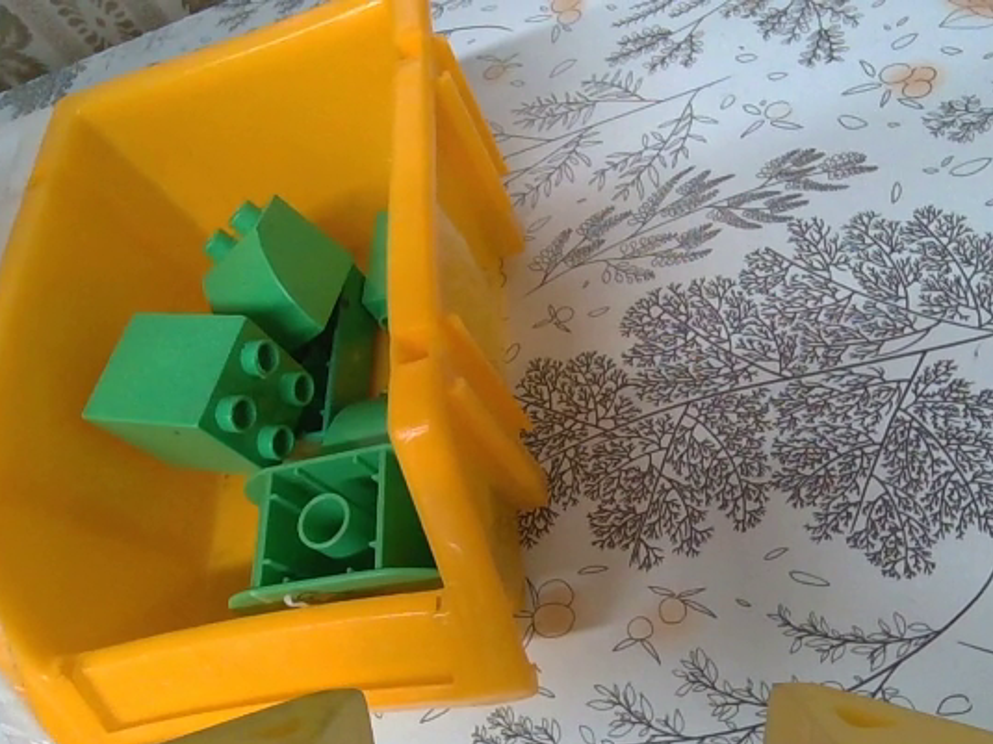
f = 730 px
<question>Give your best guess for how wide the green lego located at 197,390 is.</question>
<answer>Somewhere near 5 cm.</answer>
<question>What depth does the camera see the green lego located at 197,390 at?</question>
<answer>It's roughly 17 cm from the lens.</answer>
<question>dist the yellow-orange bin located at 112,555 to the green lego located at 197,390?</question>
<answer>Close to 5 cm.</answer>
